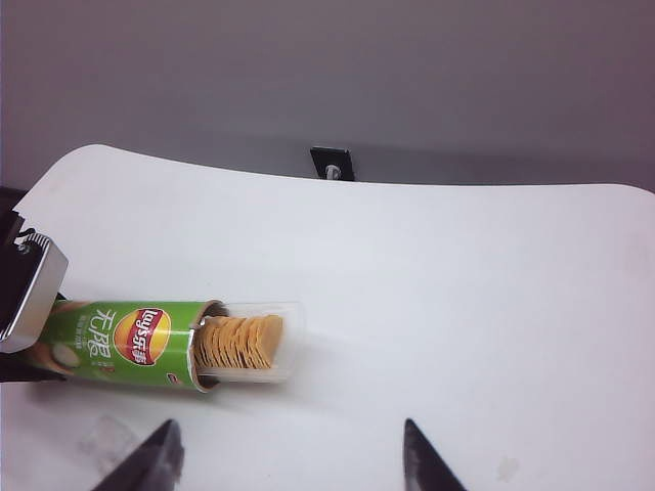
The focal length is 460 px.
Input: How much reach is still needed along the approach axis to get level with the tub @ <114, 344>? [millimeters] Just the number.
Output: 184
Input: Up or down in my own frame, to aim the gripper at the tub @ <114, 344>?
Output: down
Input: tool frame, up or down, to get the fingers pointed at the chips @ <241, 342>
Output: down
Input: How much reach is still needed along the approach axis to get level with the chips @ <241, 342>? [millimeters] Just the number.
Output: 181
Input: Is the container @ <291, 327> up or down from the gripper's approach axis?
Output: down
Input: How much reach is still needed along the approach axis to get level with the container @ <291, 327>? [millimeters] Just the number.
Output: 243
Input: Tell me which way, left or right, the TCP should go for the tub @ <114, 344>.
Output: left
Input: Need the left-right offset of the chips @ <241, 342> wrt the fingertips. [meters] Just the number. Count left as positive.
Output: +0.060
